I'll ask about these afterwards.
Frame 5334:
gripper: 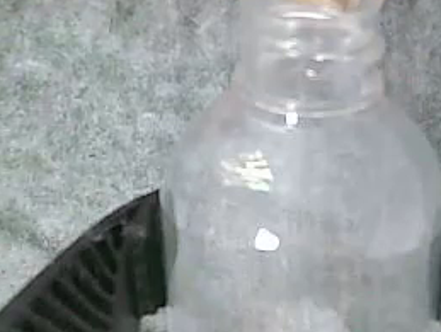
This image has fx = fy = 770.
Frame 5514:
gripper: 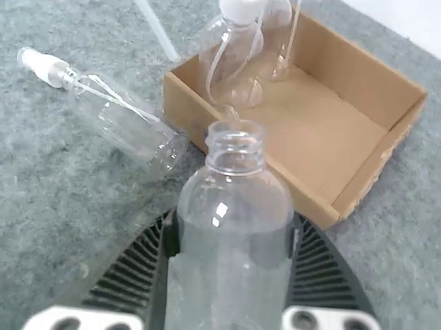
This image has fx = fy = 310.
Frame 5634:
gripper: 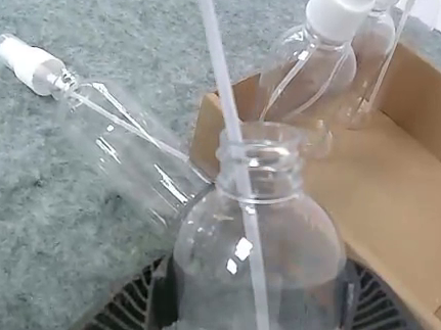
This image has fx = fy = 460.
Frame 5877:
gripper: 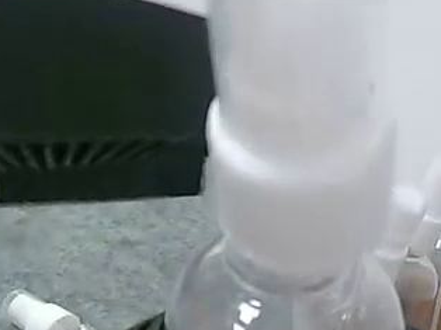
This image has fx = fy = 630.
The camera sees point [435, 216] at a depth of 26.6 centimeters.
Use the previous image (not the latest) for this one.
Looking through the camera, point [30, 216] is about 23.3 centimeters away.
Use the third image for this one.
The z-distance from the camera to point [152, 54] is 31.7 centimeters.
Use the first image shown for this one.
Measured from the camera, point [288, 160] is 11.8 centimeters away.
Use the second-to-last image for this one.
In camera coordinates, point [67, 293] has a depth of 21.4 centimeters.
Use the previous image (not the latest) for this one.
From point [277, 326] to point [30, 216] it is 16.4 centimeters.
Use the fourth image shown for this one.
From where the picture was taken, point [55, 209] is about 45.5 centimeters away.
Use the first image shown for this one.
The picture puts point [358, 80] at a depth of 11.9 centimeters.
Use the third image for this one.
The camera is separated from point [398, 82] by 30.2 centimeters.
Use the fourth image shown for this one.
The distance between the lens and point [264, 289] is 10.5 centimeters.
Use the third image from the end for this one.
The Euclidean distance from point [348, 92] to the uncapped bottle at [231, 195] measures 23.6 centimeters.
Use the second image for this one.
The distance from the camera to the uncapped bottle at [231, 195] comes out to 11.4 centimeters.
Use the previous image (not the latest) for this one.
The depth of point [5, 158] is 25.0 centimeters.
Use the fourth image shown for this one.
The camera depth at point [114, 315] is 36.5 centimeters.
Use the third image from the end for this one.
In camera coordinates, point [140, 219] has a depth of 22.6 centimeters.
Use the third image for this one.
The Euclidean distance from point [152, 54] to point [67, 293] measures 17.0 centimeters.
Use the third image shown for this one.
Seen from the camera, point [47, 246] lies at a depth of 22.5 centimeters.
